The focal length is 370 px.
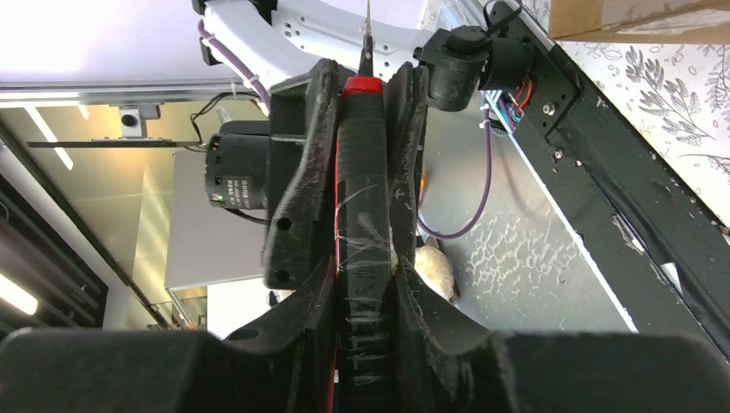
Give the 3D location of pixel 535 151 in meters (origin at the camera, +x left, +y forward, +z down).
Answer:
(-0.213, 0.474, -0.075)

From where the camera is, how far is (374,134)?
4.92 inches

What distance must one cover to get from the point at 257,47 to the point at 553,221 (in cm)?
39.2

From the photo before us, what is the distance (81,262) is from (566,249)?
166.93 inches

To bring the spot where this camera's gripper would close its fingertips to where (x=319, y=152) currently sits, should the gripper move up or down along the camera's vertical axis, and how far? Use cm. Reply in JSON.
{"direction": "up", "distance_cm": 3.9}

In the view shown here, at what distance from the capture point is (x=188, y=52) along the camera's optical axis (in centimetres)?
67.4

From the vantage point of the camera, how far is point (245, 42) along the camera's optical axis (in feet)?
1.240

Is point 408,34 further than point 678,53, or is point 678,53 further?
point 408,34

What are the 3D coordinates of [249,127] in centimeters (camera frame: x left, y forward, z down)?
(9.4, 29.4, -6.6)

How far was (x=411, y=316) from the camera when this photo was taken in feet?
0.266

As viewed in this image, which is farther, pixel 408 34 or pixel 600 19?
pixel 408 34

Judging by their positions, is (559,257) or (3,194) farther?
(3,194)

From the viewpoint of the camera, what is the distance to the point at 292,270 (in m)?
0.184

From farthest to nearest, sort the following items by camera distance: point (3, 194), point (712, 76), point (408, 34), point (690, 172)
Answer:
point (3, 194)
point (408, 34)
point (690, 172)
point (712, 76)

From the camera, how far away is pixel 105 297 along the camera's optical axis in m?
3.896

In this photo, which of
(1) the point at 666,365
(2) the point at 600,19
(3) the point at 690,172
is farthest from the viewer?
(3) the point at 690,172

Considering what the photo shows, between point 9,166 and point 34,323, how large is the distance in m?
1.210

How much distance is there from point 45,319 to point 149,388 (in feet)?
13.166

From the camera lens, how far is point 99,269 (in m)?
3.685

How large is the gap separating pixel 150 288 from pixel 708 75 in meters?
5.056

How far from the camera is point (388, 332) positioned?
0.364 feet

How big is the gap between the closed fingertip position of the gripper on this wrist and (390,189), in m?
0.028

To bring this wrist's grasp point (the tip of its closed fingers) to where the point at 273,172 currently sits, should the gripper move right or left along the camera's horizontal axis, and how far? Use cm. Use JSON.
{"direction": "left", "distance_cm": 4.6}

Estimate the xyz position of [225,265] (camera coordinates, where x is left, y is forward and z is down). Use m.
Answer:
(0.838, 2.184, 0.321)

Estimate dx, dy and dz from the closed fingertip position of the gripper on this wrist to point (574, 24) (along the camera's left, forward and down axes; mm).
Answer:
(-120, 63, -126)

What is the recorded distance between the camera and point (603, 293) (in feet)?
1.307

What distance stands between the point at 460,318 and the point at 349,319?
0.139ft
